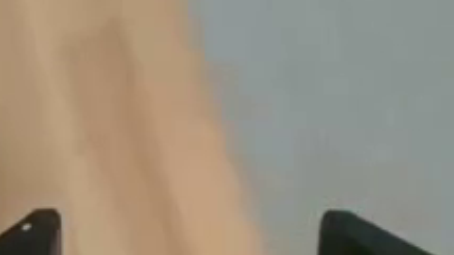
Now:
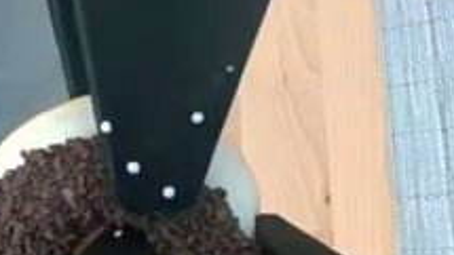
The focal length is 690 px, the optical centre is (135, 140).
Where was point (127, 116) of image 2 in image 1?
moved
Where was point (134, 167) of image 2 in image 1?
moved
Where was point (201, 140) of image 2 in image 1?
moved
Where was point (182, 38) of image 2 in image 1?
moved
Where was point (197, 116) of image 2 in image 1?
moved
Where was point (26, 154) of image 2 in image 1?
moved
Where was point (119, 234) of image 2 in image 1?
on the gripper
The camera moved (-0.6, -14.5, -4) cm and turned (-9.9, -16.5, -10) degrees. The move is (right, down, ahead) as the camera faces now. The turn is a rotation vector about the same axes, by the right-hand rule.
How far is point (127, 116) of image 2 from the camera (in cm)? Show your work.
In image 1: it moved, so can't triangulate
Estimated depth ≈ 9.9 cm
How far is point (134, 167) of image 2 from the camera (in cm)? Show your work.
In image 1: it moved, so can't triangulate
Estimated depth ≈ 10.1 cm
